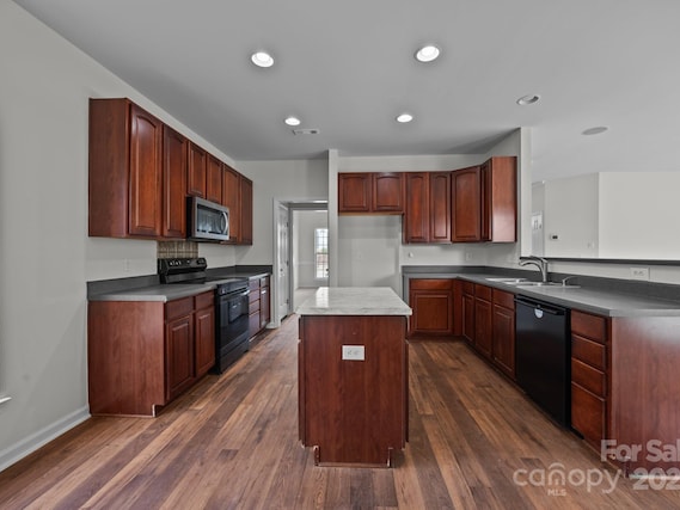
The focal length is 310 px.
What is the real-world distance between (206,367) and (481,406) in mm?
2388

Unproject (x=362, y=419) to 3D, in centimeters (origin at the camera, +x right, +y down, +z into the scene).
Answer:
(13, 93, 174)

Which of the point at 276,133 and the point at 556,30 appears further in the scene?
the point at 276,133

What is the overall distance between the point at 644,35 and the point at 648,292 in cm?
167

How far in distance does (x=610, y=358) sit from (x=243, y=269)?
4.37 metres

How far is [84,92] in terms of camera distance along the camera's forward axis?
7.44 ft

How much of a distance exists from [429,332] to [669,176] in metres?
5.95

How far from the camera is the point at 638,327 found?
1678 millimetres

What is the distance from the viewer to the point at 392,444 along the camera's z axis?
173 centimetres

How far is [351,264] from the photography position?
192 inches

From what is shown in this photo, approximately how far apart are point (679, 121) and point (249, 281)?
5.21m

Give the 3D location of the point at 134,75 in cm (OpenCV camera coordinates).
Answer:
(-166, -145, 252)

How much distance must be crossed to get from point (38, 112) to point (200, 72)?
1.08 meters

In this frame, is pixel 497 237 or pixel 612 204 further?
pixel 612 204

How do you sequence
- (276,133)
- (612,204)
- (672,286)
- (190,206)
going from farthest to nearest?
(612,204) > (276,133) > (190,206) > (672,286)

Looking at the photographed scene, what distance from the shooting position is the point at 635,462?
5.51 feet

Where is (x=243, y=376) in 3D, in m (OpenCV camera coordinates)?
(-0.94, 1.19, 3.03)

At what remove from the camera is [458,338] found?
418 centimetres

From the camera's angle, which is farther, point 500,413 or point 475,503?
point 500,413

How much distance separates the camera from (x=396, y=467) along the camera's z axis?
1732 millimetres

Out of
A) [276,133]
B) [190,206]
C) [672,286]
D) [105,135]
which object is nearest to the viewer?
[672,286]

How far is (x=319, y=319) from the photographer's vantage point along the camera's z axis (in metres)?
1.76

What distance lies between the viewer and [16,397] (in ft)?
5.91
